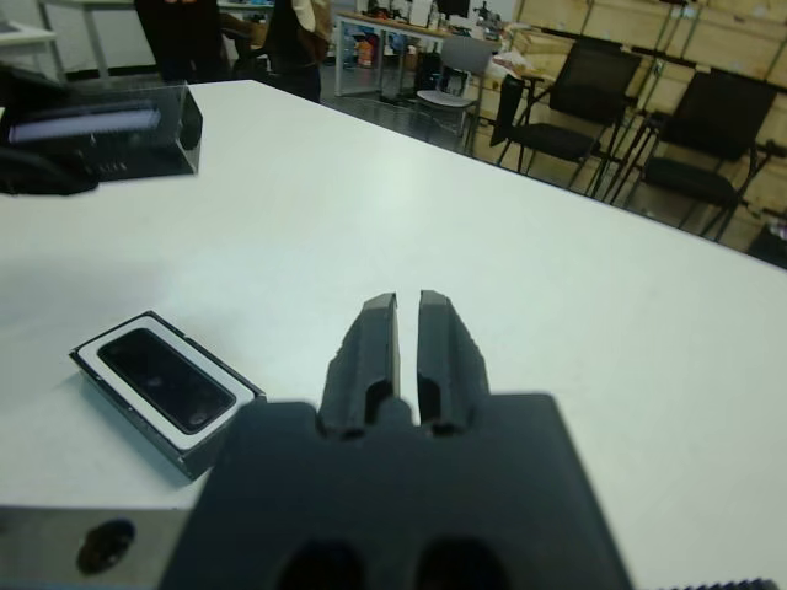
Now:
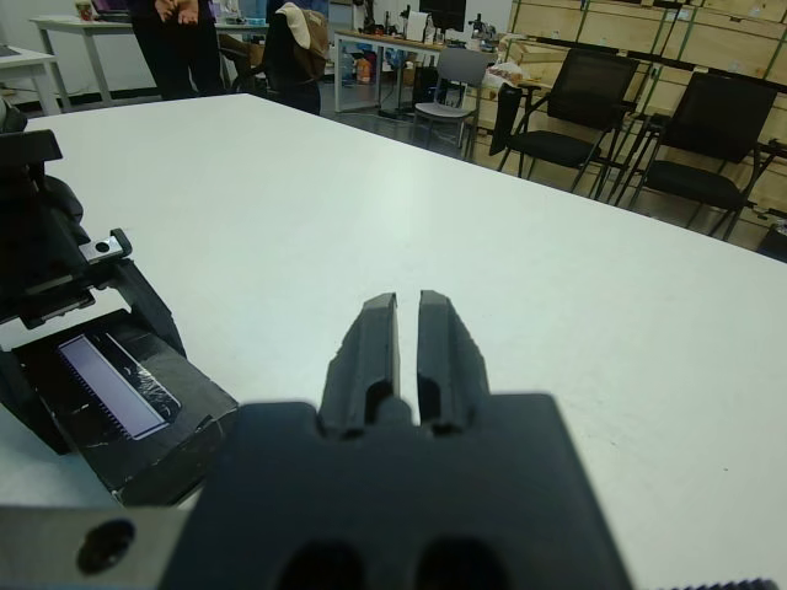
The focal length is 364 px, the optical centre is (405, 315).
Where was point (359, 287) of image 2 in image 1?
[365, 279]
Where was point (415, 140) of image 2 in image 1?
[415, 129]
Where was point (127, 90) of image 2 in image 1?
[125, 67]
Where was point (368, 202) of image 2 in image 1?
[372, 195]
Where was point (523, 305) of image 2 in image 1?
[520, 301]
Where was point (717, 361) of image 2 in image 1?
[700, 359]
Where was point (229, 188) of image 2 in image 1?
[236, 177]
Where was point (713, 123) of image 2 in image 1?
[713, 122]
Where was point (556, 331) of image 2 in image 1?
[551, 326]
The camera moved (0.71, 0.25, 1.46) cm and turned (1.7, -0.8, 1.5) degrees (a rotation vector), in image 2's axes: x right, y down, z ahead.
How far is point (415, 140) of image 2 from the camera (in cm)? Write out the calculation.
Same point in image 1: (415, 129)
Lens distortion: small
Without the rotation = (415, 129) rotated by (-1.7, 0.8, -1.5) degrees = (415, 142)
Disparity in y = 142 − 140 = 2 px, too small to triangulate
Depth by eye ≈ 298.7 cm
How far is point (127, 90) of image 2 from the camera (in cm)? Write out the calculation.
Same point in image 1: (125, 67)
Lens distortion: small
Without the rotation = (125, 67) rotated by (-1.7, 0.8, -1.5) degrees = (132, 92)
Disparity in x = 132 − 127 = 5 px, too small to triangulate
Depth by eye ≈ 331.1 cm
